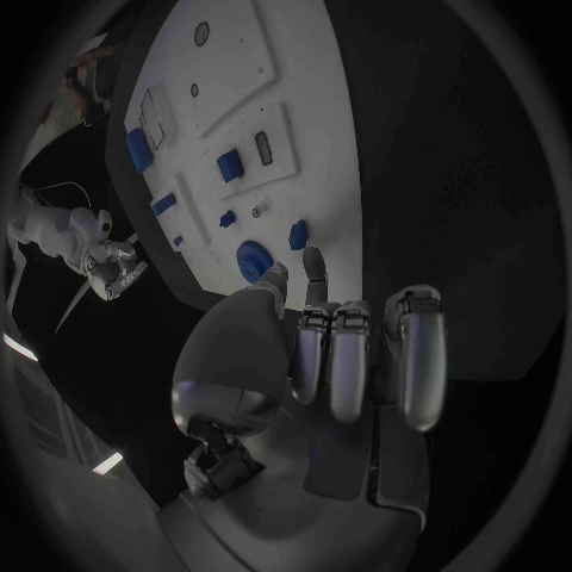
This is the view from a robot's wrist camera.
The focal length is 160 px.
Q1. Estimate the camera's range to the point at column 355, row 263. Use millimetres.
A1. 161 mm.

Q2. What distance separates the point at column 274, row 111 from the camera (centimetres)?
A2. 9.8 cm.

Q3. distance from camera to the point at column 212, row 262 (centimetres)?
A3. 29.7 cm.

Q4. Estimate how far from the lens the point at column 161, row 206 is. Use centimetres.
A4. 18.7 cm.

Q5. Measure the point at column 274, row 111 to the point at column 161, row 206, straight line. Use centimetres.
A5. 20.0 cm.

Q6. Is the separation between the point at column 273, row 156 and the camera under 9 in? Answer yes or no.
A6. Yes.

